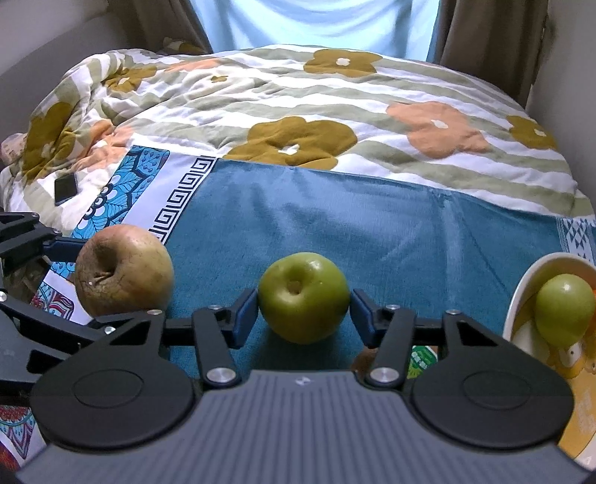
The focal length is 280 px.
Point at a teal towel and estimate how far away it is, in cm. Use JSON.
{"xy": [335, 231], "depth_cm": 22.2}
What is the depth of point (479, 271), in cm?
19.2
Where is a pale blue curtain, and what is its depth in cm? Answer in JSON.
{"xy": [317, 22], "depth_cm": 110.5}
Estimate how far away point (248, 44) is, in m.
1.25
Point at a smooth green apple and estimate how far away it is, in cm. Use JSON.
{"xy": [304, 298], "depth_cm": 12.8}
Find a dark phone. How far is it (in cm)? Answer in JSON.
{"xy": [66, 188], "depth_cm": 56.5}
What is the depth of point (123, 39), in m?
1.02
